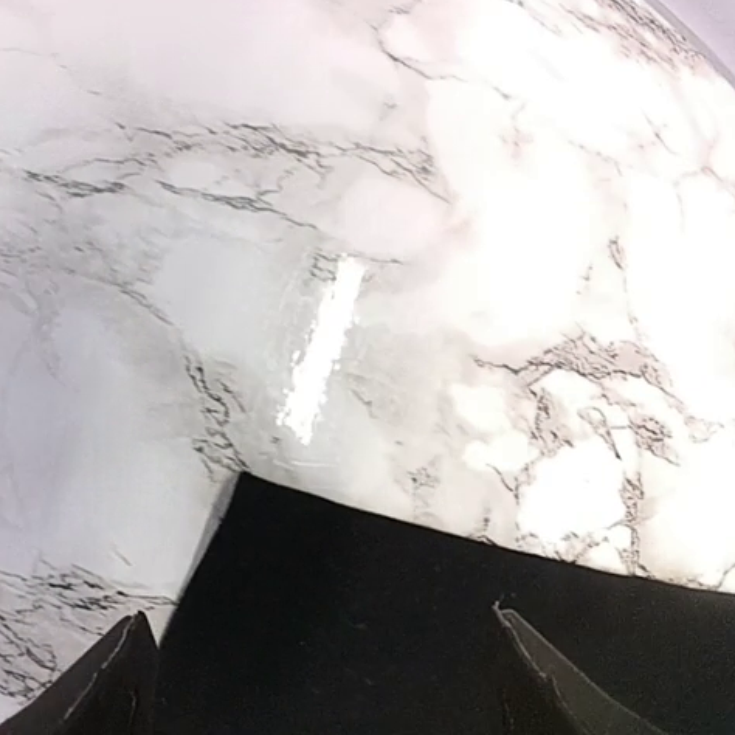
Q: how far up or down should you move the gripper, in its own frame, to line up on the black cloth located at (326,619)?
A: Down by 53 mm.
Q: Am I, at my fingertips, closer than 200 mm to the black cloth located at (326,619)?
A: Yes.
